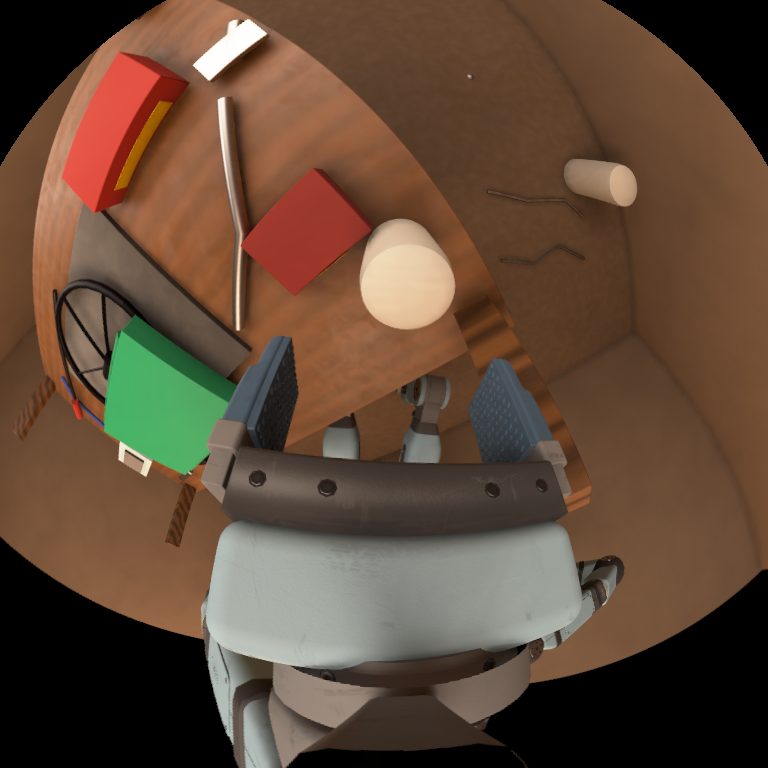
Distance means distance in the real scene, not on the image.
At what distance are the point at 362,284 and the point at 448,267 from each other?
7.6cm

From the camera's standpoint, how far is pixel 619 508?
86.8 centimetres

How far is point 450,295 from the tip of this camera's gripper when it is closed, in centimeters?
13.2

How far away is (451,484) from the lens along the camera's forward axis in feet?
0.211

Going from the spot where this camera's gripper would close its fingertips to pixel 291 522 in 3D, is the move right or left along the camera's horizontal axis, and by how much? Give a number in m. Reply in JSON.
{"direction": "left", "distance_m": 0.024}

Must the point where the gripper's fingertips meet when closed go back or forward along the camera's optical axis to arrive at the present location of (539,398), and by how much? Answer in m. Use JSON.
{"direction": "forward", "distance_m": 0.085}

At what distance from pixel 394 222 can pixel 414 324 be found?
0.448 feet

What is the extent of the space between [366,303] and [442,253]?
0.082 meters

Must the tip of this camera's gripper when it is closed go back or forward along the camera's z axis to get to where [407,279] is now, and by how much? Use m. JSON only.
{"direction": "forward", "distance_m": 0.077}

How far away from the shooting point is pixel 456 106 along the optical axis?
1.959ft

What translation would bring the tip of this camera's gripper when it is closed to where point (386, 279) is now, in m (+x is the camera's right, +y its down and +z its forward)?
(-0.002, -0.082, 0.077)

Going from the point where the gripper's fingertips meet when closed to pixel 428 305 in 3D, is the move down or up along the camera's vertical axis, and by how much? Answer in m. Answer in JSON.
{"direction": "up", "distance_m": 0.065}

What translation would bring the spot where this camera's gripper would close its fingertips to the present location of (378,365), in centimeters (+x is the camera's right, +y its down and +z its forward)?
(-1.3, -2.8, 32.4)

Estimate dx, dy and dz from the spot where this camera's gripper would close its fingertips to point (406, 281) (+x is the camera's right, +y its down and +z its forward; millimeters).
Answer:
(15, -81, 78)

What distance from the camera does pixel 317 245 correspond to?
0.270 metres

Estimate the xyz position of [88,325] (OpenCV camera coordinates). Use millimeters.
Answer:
(-694, -137, 332)

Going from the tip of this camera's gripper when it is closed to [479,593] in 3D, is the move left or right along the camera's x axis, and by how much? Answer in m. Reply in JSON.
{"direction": "right", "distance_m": 0.017}

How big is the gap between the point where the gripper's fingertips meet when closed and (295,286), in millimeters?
240

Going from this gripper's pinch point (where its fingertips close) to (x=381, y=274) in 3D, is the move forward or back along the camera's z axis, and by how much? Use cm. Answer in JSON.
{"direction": "forward", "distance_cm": 7.4}

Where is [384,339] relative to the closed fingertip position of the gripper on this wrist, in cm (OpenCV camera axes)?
(-0.3, -6.7, 28.6)
